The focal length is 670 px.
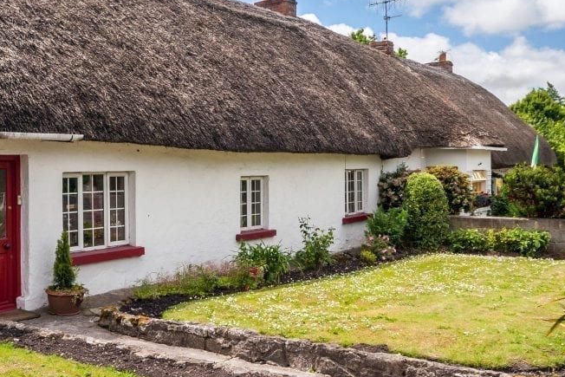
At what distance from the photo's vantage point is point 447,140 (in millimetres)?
18926

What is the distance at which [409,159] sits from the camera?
726 inches

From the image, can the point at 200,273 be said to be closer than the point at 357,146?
Yes

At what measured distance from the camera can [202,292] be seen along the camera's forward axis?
10.6 m

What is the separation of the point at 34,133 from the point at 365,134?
876 cm

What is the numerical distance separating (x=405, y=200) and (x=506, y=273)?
409 cm

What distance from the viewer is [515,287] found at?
11.1 metres

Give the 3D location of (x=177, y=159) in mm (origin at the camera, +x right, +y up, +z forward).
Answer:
(-1753, 475, 11050)

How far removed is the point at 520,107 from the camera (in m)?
43.9

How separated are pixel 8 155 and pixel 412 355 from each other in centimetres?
565

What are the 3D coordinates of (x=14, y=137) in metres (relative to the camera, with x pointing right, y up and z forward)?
(-3.24, 0.61, 7.85)

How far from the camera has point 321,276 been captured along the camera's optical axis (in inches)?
500

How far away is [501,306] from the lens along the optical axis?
9516 mm

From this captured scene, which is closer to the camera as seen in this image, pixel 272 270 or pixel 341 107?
pixel 272 270

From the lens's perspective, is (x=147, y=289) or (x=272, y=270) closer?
(x=147, y=289)

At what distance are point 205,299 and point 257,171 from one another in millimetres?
3444

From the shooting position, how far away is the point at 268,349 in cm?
729

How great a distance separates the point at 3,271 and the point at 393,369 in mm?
5385

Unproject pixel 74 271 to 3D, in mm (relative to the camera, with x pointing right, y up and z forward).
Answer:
(-2912, -1171, 9279)

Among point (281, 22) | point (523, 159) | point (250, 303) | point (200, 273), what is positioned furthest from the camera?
point (523, 159)

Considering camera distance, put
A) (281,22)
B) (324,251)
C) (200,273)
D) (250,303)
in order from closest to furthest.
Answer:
(250,303), (200,273), (324,251), (281,22)

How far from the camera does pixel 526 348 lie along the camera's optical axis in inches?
285

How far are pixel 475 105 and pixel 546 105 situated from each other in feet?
67.7
